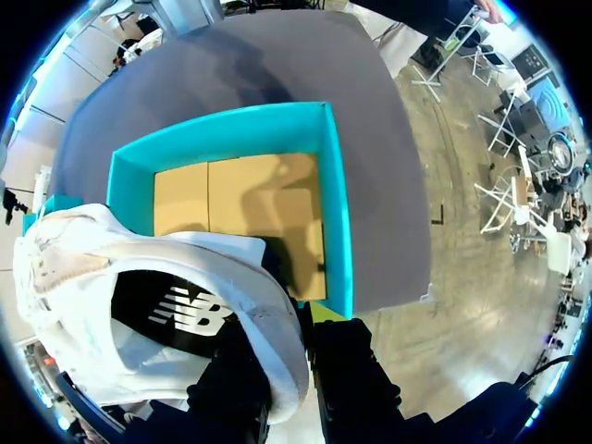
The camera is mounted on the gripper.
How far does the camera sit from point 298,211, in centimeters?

34.5 centimeters

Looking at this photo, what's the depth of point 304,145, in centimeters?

32.1 centimeters

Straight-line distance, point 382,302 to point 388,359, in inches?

49.7 inches

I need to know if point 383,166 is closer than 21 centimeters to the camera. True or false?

False

